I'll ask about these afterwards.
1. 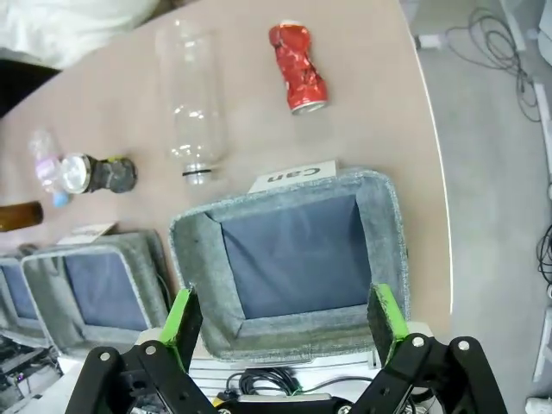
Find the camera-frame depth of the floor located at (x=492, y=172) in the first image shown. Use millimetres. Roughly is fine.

1074 millimetres

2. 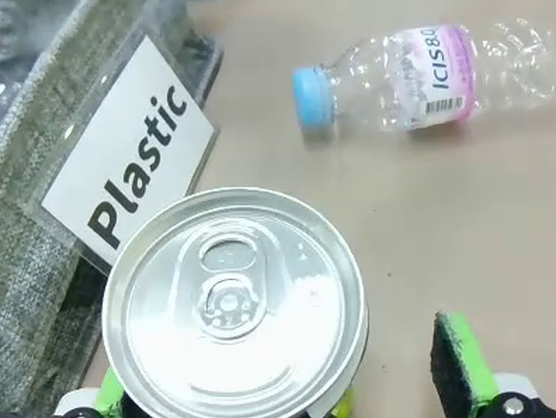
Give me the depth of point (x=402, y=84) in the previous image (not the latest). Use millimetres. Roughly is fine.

381 millimetres

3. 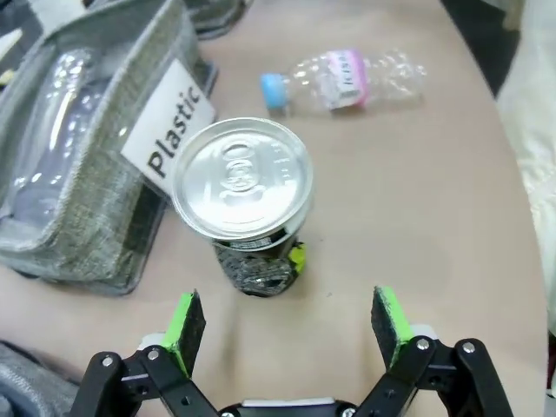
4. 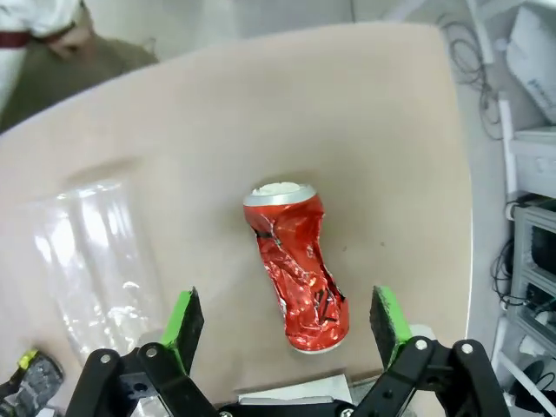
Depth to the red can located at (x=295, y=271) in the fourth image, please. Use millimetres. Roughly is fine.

215 millimetres

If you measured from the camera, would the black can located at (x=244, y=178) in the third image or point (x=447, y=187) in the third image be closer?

The black can located at (x=244, y=178) in the third image

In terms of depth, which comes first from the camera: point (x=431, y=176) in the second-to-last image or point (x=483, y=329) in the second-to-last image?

Point (x=483, y=329) in the second-to-last image

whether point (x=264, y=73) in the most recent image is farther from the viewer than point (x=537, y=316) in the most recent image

Nope

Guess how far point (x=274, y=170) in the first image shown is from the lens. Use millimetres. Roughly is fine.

436 millimetres

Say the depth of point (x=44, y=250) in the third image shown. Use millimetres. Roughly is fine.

146 millimetres

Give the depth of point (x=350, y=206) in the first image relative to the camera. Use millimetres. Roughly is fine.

411 millimetres

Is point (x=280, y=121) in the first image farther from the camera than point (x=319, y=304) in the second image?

Yep

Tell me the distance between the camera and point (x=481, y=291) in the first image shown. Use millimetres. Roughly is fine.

1141 millimetres

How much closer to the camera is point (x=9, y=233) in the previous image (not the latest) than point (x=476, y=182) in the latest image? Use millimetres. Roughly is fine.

865 millimetres

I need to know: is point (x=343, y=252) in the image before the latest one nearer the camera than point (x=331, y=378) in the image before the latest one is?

Nope

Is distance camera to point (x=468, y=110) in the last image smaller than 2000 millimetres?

Yep

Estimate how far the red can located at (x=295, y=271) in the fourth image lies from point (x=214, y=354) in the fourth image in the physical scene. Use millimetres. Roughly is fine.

129 millimetres

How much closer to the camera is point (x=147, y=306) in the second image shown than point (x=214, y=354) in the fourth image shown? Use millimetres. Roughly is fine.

168 millimetres

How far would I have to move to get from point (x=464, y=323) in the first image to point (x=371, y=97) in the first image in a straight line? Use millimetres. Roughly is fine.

1247 millimetres

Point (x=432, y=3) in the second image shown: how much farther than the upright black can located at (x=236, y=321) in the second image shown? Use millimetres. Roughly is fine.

262 millimetres

